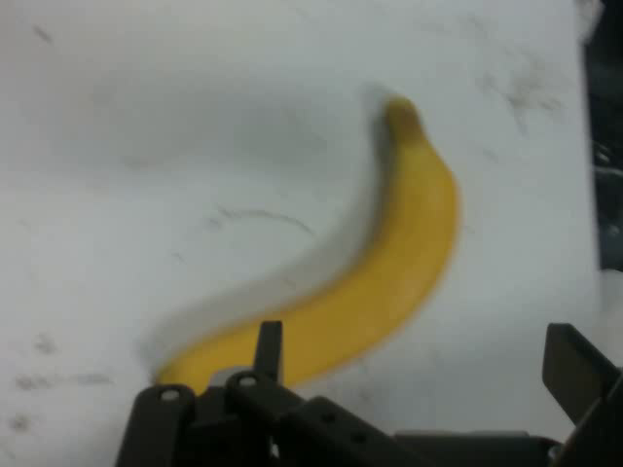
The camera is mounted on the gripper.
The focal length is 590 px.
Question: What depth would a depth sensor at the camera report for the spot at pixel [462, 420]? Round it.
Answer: ~40 centimeters

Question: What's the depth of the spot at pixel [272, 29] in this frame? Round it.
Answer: ~33 centimeters

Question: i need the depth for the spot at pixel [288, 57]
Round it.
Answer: ~34 centimeters

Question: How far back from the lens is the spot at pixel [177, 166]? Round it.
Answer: ~32 centimeters

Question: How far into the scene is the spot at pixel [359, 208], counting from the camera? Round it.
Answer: ~36 centimeters

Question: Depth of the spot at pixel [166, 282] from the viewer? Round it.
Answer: ~32 centimeters

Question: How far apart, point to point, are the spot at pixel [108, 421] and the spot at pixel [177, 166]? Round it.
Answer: ~14 centimeters

